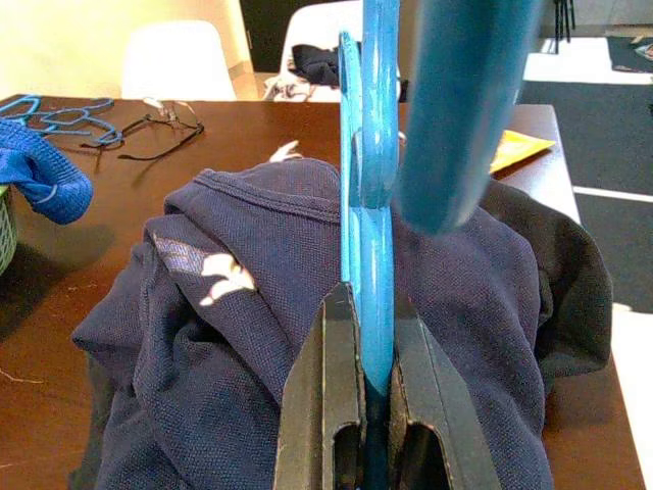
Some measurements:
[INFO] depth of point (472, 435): 64 millimetres.
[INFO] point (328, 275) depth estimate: 170 millimetres.
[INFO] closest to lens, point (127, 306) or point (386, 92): Point (386, 92).
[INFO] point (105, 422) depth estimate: 242 millimetres.
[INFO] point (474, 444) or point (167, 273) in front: Point (474, 444).
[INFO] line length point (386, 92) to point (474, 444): 64 millimetres.
